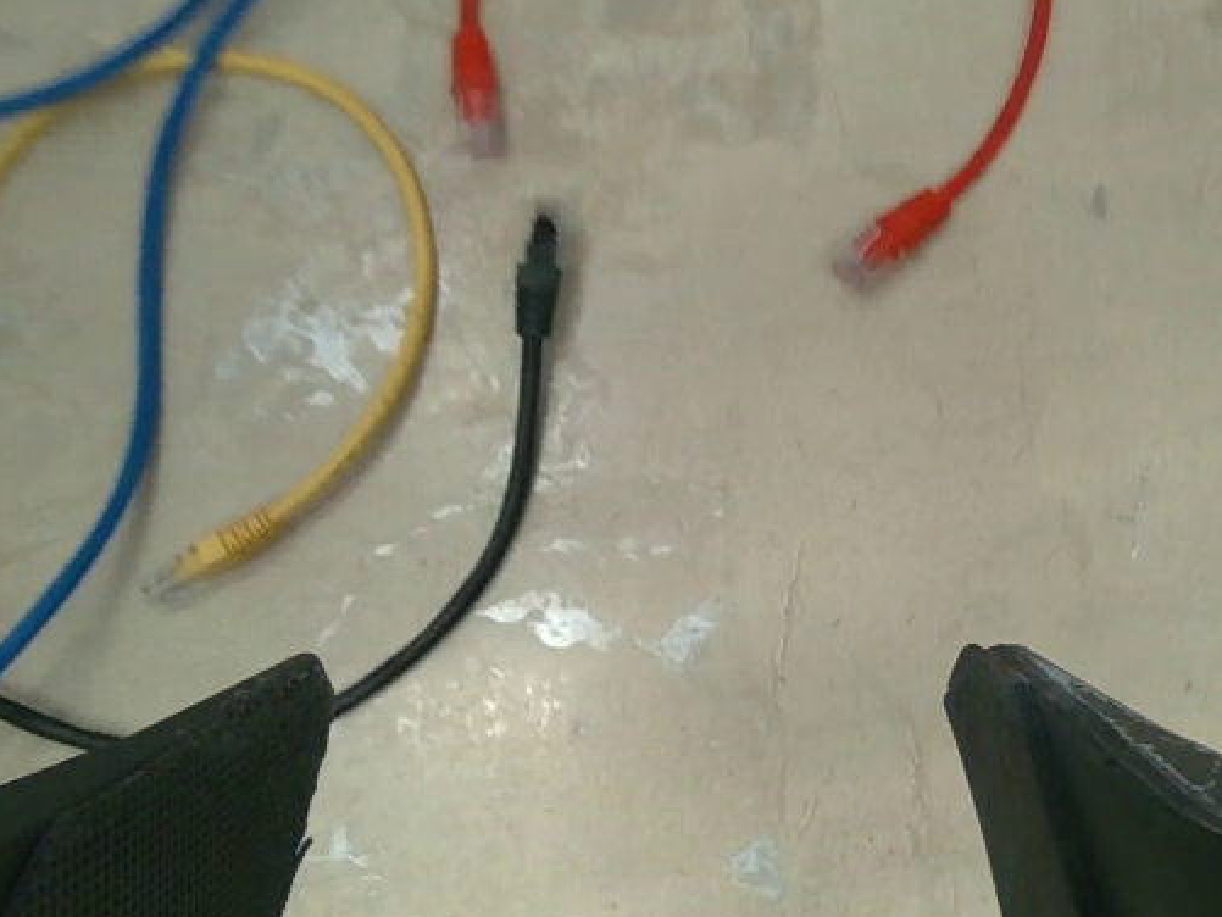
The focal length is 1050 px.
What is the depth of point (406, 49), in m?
0.347
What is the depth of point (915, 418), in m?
0.326
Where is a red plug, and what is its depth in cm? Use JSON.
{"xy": [474, 79], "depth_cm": 33.3}
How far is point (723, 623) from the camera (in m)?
0.317
